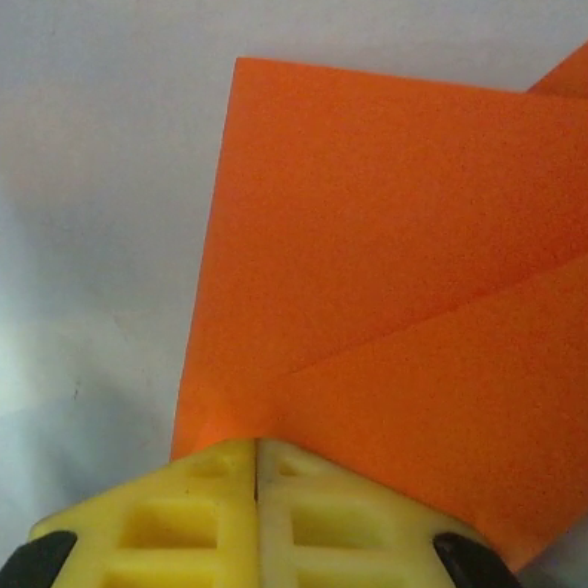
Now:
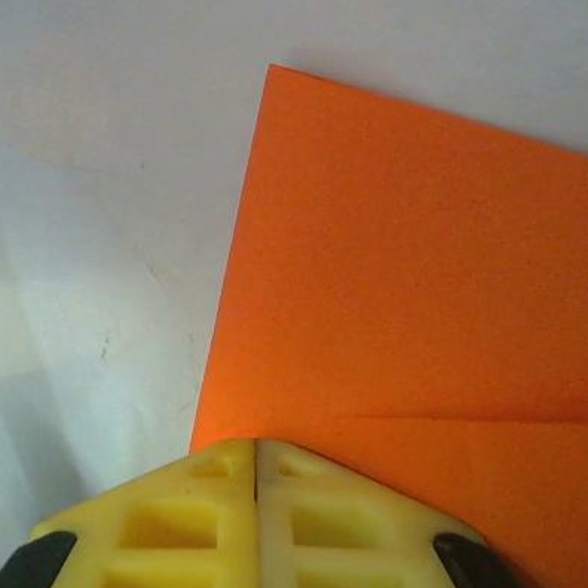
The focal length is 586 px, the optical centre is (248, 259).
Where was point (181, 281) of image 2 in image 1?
[143, 329]
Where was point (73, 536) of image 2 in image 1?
on the gripper
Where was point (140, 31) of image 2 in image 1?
[109, 110]
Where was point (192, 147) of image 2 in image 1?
[151, 212]
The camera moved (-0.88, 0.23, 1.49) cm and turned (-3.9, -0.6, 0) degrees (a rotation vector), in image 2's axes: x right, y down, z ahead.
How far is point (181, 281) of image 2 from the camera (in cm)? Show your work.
Same point in image 1: (143, 329)
Lens distortion: small
Corrected for the turn = (143, 329) rotated by (3.9, 0.6, 0) degrees = (150, 289)
Disparity in x = 150 − 181 = -31 px
Pixels from centre = 150 − 248 = -98 px
Depth = (focal length × move right − pixels from centre × move ahead) / disparity = (586 × (-0.88) − (-98) × 1.49) / (-31) = (-515.68 − (-146.02)) / (-31) = -369.66 / (-31) = 11.9 cm
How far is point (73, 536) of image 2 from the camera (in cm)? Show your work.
Same point in image 1: it moves with the camera, so can't triangulate
Depth by eye ≈ 6.3 cm
